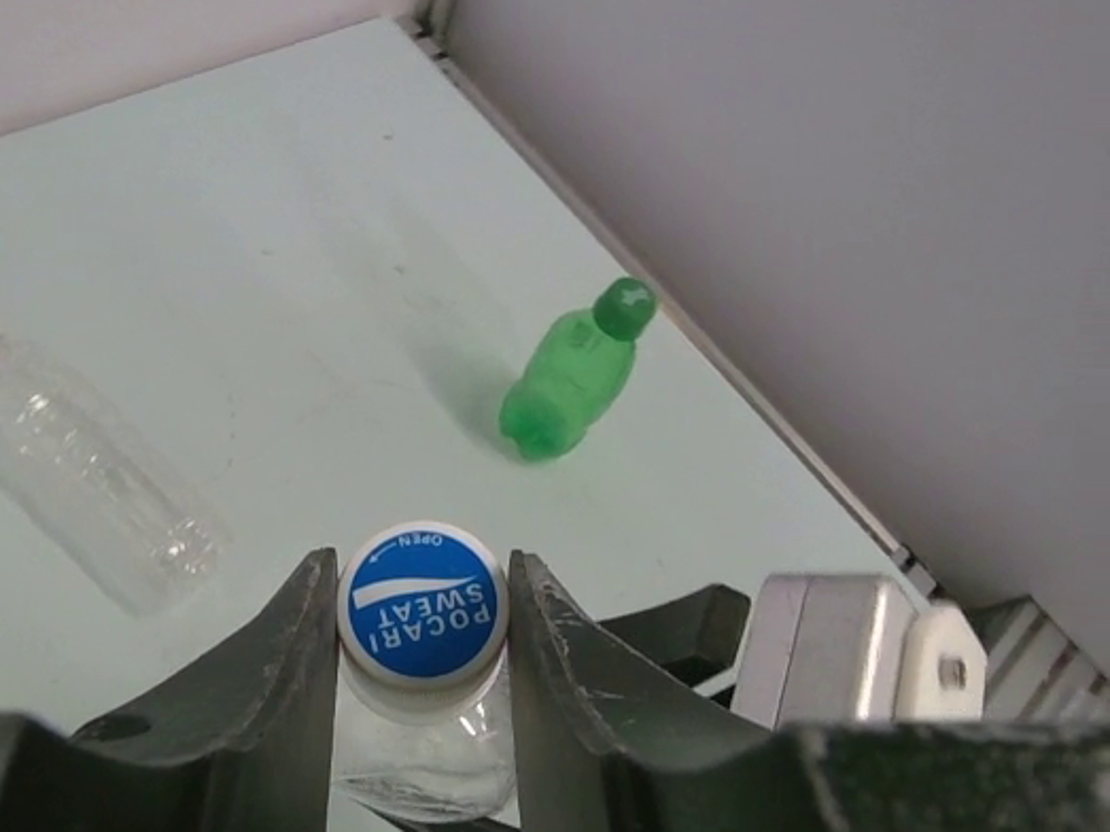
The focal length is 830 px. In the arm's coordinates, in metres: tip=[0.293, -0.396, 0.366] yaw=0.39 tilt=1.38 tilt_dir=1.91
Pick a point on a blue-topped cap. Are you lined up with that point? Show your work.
Blue-topped cap: pixel (423, 586)
Spot straight below the gripper: (279, 804)
Offset right in the picture ≈ -0.005 m, after correcting for the viewing angle (in raw pixels, the point is right of the landing spot)
Offset up in the picture ≈ -0.011 m, after correcting for the viewing angle (in raw pixels, the point is above the landing spot)
Picture right, in the arm's axes = (cos(yaw), sin(yaw)) = (cos(0.39), sin(0.39)) = (0.925, 0.380)
Picture up, in the arm's axes = (-sin(yaw), cos(yaw)) = (-0.380, 0.925)
Move = offset right × picture right + offset up × picture up = -0.005 × (0.925, 0.380) + (-0.011) × (-0.380, 0.925) = (0.000, -0.012) m
Target = tip + move = (0.293, -0.396) + (0.000, -0.012) = (0.293, -0.408) m
Length of the move = √(0.000² + (-0.012)²) = 0.012 m
Lined up (within 0.02 m)? 0.012 < 0.02, so yes
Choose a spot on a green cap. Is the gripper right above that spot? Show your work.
Green cap: pixel (627, 306)
Spot straight below the gripper: (279, 804)
Offset right in the picture ≈ 0.156 m
Offset up in the picture ≈ 0.242 m
Picture right, in the arm's axes = (cos(yaw), sin(yaw)) = (cos(0.39), sin(0.39)) = (0.925, 0.380)
Picture up, in the arm's axes = (-sin(yaw), cos(yaw)) = (-0.380, 0.925)
Move = offset right × picture right + offset up × picture up = 0.156 × (0.925, 0.380) + 0.242 × (-0.380, 0.925) = (0.052, 0.283) m
Target = tip + move = (0.293, -0.396) + (0.052, 0.283) = (0.345, -0.113) m
Length of the move = √(0.052² + 0.283²) = 0.288 m
Lined up (within 0.02 m)? 0.288 ≥ 0.02, so no
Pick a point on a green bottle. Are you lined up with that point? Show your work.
Green bottle: pixel (580, 366)
Spot straight below the gripper: (279, 804)
Offset right in the picture ≈ 0.150 m
Offset up in the picture ≈ 0.238 m
Picture right, in the arm's axes = (cos(yaw), sin(yaw)) = (cos(0.39), sin(0.39)) = (0.925, 0.380)
Picture up, in the arm's axes = (-sin(yaw), cos(yaw)) = (-0.380, 0.925)
Move = offset right × picture right + offset up × picture up = 0.150 × (0.925, 0.380) + 0.238 × (-0.380, 0.925) = (0.048, 0.277) m
Target = tip + move = (0.293, -0.396) + (0.048, 0.277) = (0.341, -0.119) m
Length of the move = √(0.048² + 0.277²) = 0.281 m
Lined up (within 0.02 m)? 0.281 ≥ 0.02, so no
